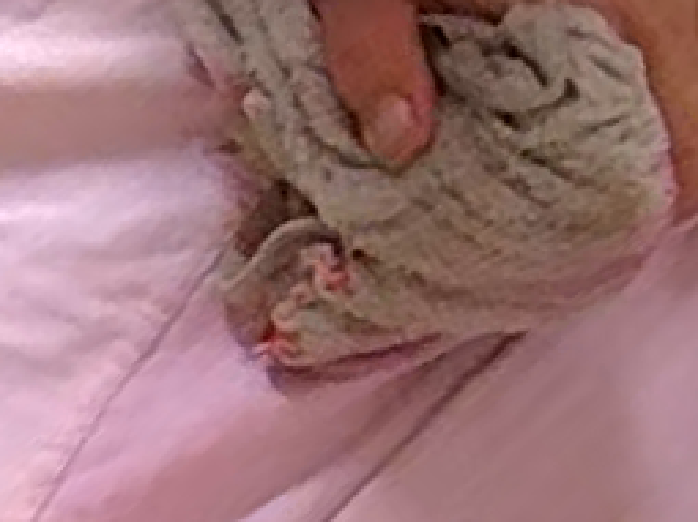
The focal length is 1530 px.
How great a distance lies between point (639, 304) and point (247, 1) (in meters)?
0.118

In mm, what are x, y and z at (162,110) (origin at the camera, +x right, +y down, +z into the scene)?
(-47, -38, 385)

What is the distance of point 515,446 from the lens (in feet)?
1.154

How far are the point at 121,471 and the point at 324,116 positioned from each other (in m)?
0.091

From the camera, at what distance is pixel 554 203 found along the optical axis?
306 mm

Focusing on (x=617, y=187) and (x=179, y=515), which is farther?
(x=179, y=515)

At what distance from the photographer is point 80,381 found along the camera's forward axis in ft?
1.146

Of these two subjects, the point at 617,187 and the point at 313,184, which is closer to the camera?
the point at 617,187

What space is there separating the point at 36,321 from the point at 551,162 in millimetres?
127

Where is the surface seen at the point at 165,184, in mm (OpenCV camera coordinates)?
(-45, -19, 376)

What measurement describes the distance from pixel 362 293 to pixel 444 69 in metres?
0.051

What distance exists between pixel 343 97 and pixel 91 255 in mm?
73

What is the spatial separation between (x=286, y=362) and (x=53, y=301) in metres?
0.059

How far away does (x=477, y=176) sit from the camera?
0.314 meters

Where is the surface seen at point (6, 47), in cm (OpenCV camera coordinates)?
(-8.8, -5.5, 39.2)

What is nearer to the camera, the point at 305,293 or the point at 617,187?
the point at 617,187

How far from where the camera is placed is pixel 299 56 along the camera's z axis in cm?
35.0

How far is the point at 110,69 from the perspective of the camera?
15.34 inches

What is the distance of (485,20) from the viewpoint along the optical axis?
331 mm

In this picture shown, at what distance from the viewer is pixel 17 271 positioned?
1.185ft

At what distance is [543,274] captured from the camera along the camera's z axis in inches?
12.25
